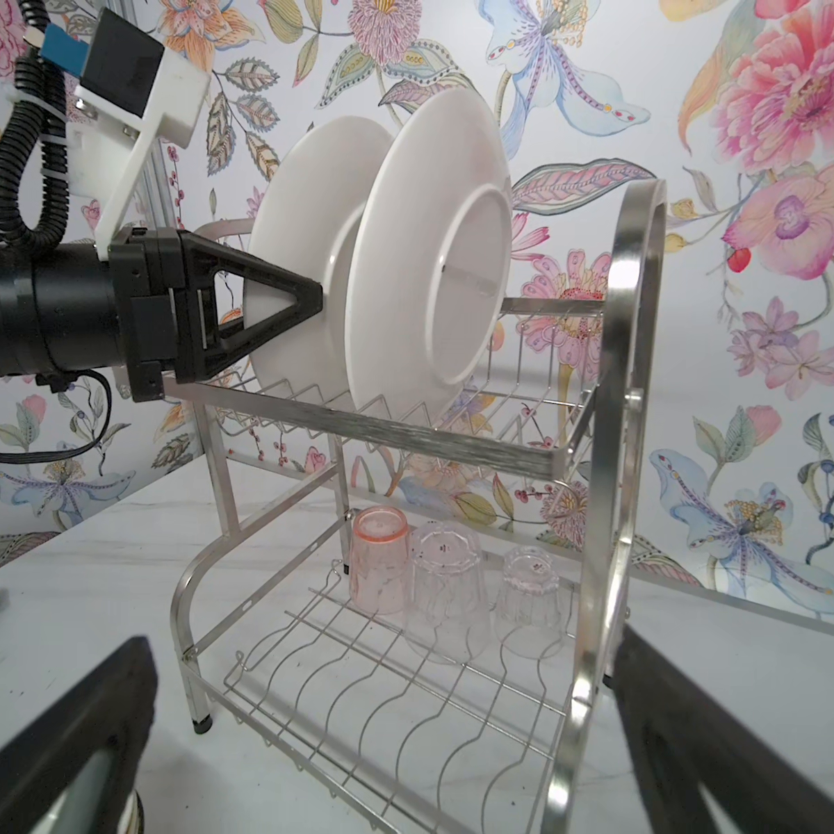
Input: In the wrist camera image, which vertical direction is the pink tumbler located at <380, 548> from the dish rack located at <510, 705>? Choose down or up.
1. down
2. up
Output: 2
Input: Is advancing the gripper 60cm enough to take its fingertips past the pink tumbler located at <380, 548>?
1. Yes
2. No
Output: 1
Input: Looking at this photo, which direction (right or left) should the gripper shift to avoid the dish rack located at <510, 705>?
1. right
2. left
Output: 2
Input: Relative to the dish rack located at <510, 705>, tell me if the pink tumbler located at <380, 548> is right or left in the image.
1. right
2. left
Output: 2
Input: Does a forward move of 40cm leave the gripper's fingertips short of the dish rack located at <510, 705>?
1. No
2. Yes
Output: 1
